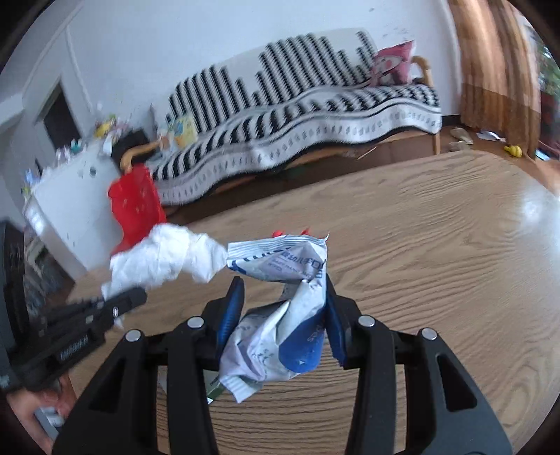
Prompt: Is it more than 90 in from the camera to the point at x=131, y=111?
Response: no

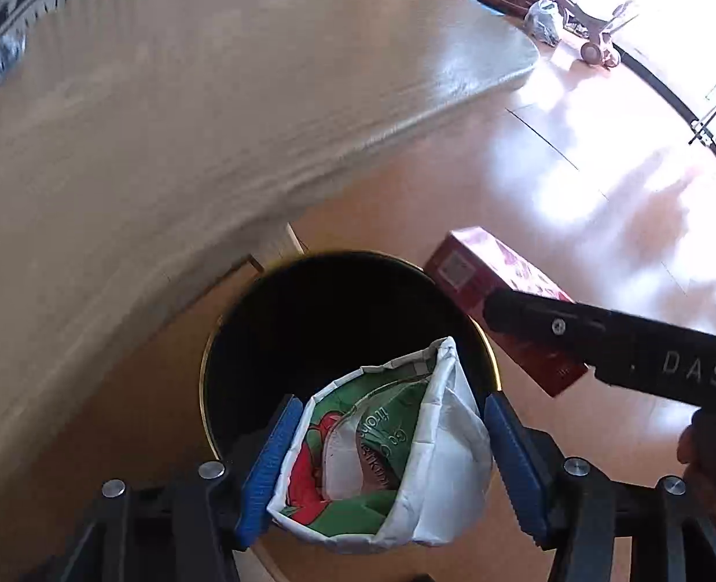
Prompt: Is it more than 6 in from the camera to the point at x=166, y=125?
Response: no

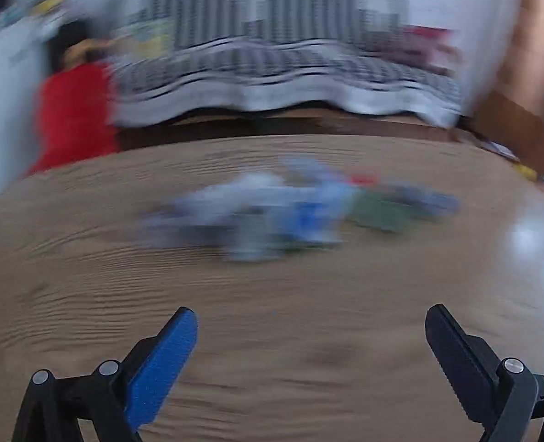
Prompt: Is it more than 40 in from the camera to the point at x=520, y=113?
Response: yes

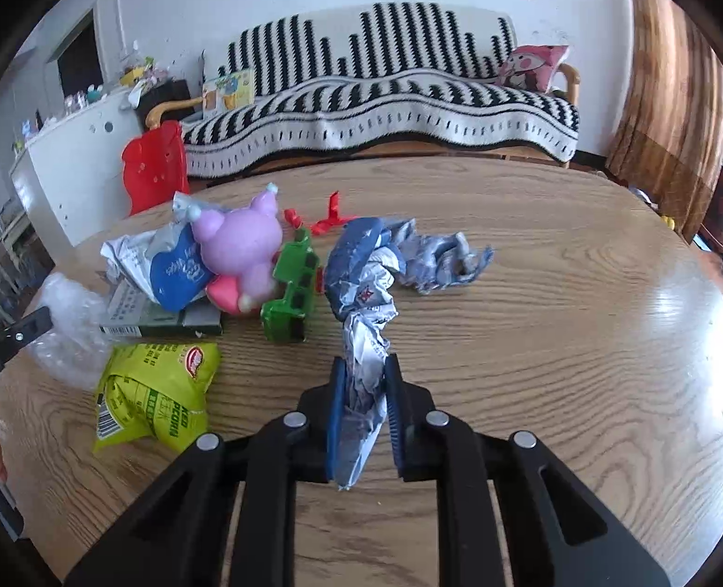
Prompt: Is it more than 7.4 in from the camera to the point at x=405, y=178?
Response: yes

